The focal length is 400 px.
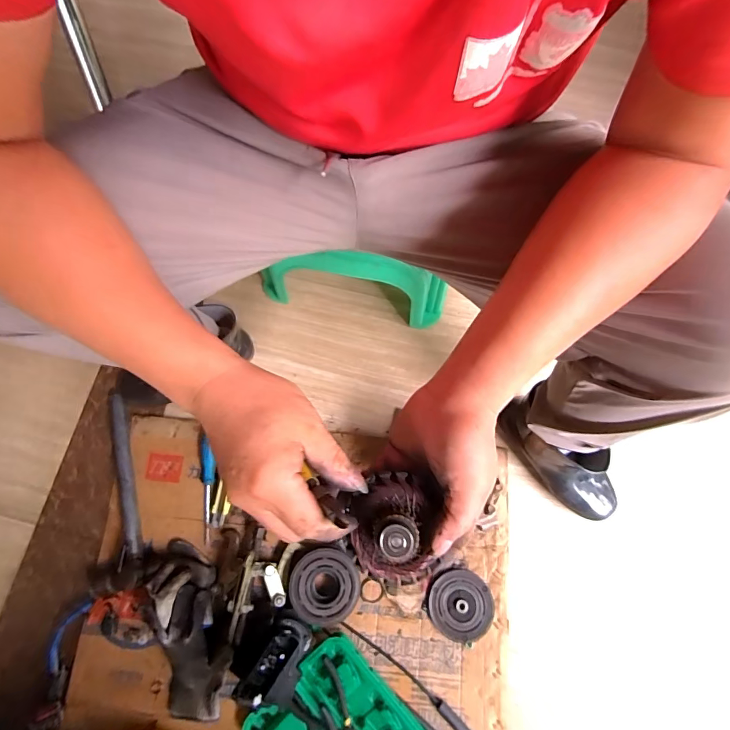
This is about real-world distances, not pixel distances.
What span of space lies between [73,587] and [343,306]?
69.3 centimetres

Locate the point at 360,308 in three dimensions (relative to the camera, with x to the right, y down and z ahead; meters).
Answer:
(-0.010, -0.114, 0.795)

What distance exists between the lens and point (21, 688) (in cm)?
63.5

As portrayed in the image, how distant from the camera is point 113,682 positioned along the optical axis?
64.2 centimetres

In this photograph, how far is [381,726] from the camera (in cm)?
61.1

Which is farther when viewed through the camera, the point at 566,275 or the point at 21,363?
the point at 21,363

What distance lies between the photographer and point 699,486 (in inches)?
51.08

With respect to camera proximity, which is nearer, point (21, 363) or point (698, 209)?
point (698, 209)

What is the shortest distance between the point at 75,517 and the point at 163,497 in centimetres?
16.1

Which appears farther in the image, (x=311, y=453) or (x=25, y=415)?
(x=25, y=415)

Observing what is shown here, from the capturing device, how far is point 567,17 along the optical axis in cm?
19.2

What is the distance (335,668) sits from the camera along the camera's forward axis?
611 millimetres

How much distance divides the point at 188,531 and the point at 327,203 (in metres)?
0.595

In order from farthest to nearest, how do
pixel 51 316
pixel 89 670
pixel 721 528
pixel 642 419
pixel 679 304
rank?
pixel 721 528
pixel 89 670
pixel 642 419
pixel 679 304
pixel 51 316

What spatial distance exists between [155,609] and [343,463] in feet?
1.795

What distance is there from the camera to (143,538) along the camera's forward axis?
0.678m

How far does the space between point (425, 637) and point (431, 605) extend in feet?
0.169

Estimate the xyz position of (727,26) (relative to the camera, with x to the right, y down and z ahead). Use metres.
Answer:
(0.159, -0.149, 0.175)

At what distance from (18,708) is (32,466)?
0.375 metres

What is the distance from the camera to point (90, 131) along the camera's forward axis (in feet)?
1.165

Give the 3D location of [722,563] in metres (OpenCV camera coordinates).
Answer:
(1.108, 0.616, 1.231)

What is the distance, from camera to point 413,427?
303 millimetres

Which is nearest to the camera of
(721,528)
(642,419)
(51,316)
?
(51,316)
